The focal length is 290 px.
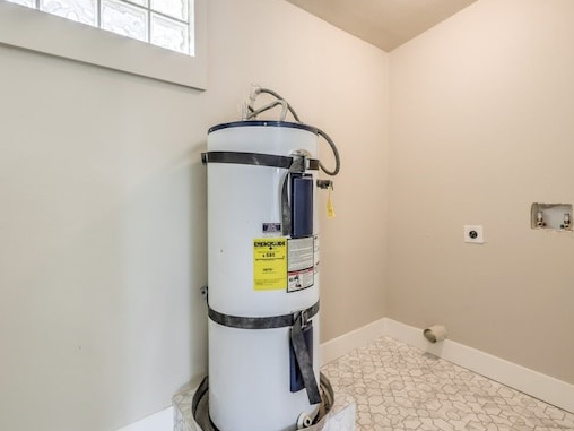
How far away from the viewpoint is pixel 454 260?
5.70 ft

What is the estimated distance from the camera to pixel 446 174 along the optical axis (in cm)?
176

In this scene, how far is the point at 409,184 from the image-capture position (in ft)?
6.40

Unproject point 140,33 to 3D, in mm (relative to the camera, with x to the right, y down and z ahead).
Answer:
(-583, -723, 1097)

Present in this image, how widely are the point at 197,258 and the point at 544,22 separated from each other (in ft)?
6.43

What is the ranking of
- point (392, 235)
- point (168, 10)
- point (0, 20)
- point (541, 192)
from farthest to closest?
1. point (392, 235)
2. point (541, 192)
3. point (168, 10)
4. point (0, 20)

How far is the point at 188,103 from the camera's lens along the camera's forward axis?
3.92 ft

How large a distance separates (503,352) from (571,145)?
1.08 meters

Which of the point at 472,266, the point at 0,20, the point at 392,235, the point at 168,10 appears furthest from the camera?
the point at 392,235

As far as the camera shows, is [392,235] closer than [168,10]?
No

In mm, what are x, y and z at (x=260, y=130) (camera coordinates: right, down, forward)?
(-87, -270, 894)

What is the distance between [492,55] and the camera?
5.03 feet

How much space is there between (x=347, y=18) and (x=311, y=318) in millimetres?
1662

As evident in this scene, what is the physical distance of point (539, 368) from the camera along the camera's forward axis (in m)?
1.44

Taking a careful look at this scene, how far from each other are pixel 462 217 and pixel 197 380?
1.65 meters

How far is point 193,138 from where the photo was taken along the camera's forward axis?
3.99 ft

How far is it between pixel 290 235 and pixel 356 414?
3.22ft

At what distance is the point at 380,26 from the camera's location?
1.73 metres

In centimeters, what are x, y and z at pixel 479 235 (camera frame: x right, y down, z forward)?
(108, 11, 163)

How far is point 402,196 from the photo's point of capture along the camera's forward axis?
1.99 meters

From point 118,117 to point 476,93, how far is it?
1.81m

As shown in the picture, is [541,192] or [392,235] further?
[392,235]

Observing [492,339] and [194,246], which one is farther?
[492,339]
